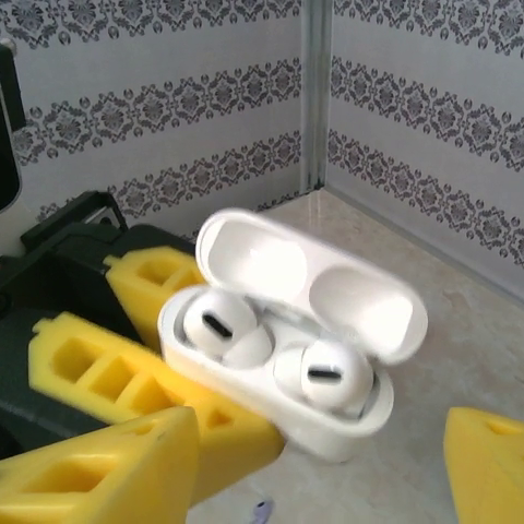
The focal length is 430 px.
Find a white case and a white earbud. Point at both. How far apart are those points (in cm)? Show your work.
White case: at (314, 292), depth ~ 10.6 cm
White earbud: at (326, 373), depth ~ 9.2 cm
Offset across the image ~ 1.7 cm
Depth offset = 10.6 - 9.2 = 1.4 cm
Straight-line distance = sqrt(offset across the image**2 + depth offset**2) = sqrt(1.7**2 + 1.4**2) = 2.2 cm
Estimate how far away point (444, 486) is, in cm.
42.2
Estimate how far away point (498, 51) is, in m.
0.536
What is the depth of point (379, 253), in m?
0.708
